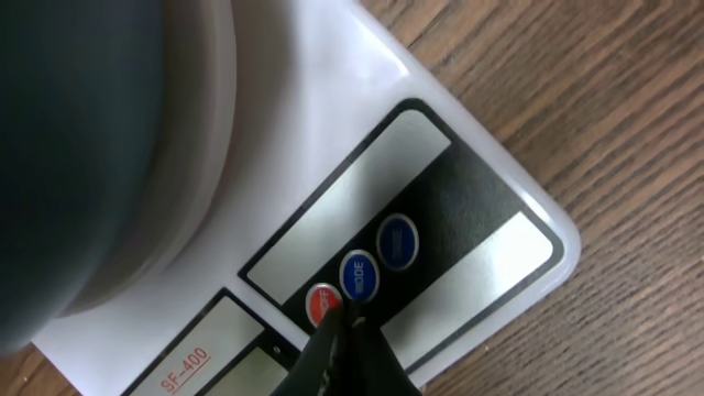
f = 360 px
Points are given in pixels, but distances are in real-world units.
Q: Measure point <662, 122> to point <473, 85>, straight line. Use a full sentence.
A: A string stretched from point <662, 122> to point <473, 85> would measure 4.9 cm.
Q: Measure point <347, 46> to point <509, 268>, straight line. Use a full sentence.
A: A string stretched from point <347, 46> to point <509, 268> would measure 6.8 cm.
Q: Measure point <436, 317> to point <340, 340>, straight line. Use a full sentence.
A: A string stretched from point <436, 317> to point <340, 340> would measure 3.1 cm.
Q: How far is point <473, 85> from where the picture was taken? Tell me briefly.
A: Looking through the camera, point <473, 85> is about 9.9 cm away.
